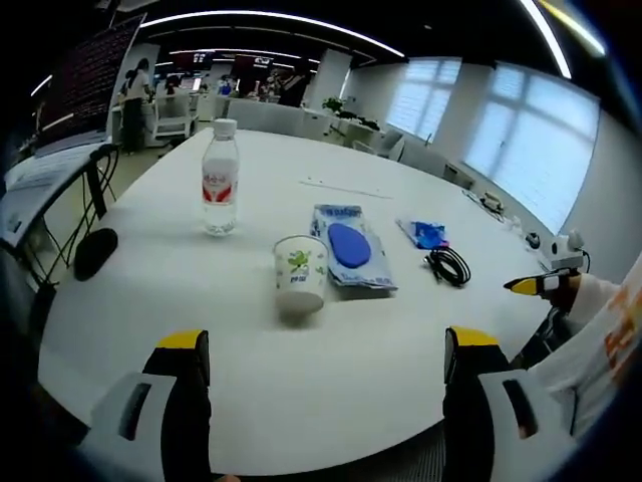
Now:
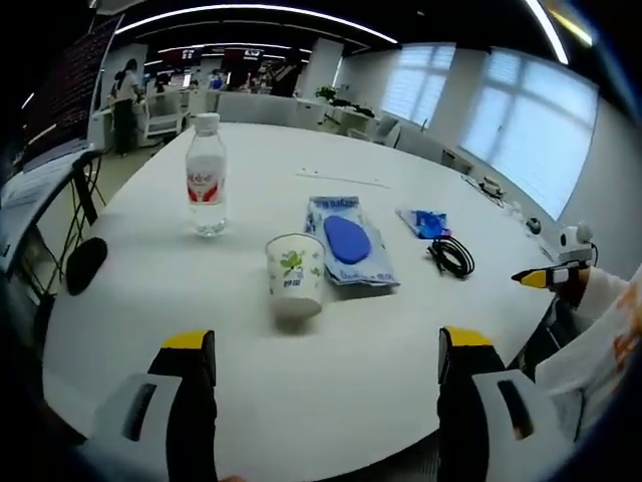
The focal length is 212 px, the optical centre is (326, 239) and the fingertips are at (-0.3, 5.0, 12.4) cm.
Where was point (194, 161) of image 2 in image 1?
[210, 163]
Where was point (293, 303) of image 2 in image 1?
[298, 298]
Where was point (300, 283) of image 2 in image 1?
[305, 279]
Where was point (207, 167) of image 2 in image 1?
[221, 169]
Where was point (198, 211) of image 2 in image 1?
[210, 210]
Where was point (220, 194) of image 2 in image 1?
[232, 196]
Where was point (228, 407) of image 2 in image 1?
[225, 401]
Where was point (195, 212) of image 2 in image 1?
[206, 211]
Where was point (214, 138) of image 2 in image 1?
[231, 142]
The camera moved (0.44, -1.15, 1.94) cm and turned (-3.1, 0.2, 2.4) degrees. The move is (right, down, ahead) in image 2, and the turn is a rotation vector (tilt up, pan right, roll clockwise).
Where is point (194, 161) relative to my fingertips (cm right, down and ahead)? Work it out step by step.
Match in image 1: (210, 163)
Lens distortion: too large to triangulate
Depth ≈ 20.8 cm
Right of the camera ≈ -16.1 cm
Down from the camera ≈ -9.4 cm
From the fingertips = (right, down, depth) - fingertips = (-16.1, -9.4, 20.8) - (-0.3, 5.0, 12.4) = (-15.8, -14.4, 8.4) cm
Between the fingers? no
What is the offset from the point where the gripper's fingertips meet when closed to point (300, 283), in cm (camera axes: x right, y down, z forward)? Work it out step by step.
Match in image 1: (305, 279)
Lens distortion: small
Without the rotation = (305, 279) rotated by (3.1, -0.2, -2.4) degrees = (306, 268)
Shift in y = 268 - 283 = -15 px
Pixels from centre = 268 - 239 = 29 px
Depth = (focal length * move down - pixels from centre * move ahead) / shift = (212 * (-1.15) - 29 * 1.94) / (-15) = (-243.8 - 56.26) / (-15) = -300.06 / (-15) = 20.0 cm
Right of the camera ≈ -2.6 cm
Down from the camera ≈ 4.2 cm
From the fingertips = (right, down, depth) - fingertips = (-2.6, 4.2, 20.0) - (-0.3, 5.0, 12.4) = (-2.3, -0.8, 7.6) cm
Between the fingers? no
